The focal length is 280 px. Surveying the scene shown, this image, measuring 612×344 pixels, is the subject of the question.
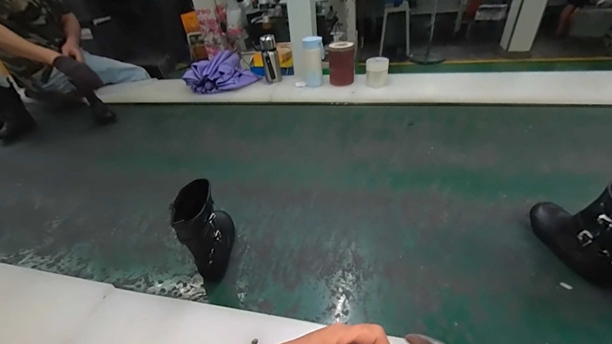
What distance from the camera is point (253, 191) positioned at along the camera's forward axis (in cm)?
74.3

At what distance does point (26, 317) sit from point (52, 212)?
51.5 centimetres

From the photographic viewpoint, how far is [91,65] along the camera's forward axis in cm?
137.5

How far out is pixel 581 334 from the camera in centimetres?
40.9

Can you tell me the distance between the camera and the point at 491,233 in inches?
21.99

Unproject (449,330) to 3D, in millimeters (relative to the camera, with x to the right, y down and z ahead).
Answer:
(214, 237, 418)

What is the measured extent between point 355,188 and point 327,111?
453mm

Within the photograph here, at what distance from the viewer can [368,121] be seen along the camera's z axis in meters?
0.988

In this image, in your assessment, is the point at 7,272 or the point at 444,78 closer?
the point at 7,272

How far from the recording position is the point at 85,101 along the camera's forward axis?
142.5 centimetres

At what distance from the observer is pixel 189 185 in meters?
0.467

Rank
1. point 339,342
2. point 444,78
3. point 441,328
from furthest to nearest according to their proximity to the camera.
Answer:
point 444,78 → point 441,328 → point 339,342

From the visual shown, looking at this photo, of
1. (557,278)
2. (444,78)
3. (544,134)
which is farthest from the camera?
(444,78)

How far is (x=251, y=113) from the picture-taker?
3.525 feet

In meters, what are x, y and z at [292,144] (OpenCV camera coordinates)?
(-0.042, -0.089, 0.910)

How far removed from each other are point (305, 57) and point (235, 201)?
0.672 meters

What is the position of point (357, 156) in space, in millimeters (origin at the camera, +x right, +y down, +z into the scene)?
(152, -46, 822)

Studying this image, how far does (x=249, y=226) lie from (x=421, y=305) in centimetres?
38.3

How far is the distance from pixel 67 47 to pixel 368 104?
1.362m

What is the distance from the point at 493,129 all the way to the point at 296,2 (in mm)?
884

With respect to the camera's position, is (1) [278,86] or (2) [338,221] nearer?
(2) [338,221]

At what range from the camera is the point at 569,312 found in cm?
43.6

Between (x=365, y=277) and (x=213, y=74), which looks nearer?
(x=365, y=277)
